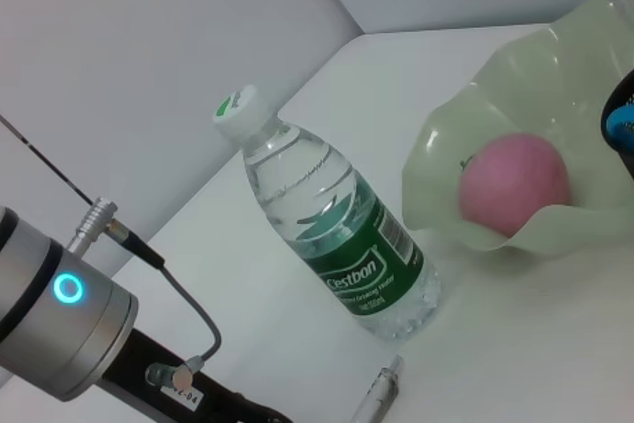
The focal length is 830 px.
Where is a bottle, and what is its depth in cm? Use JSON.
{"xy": [333, 228], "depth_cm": 47.2}
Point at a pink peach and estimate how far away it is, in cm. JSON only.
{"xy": [518, 184], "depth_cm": 47.5}
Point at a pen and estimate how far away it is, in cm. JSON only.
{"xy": [370, 408], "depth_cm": 47.5}
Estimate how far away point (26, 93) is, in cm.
85.9
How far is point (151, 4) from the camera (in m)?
0.891
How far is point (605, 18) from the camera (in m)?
0.544
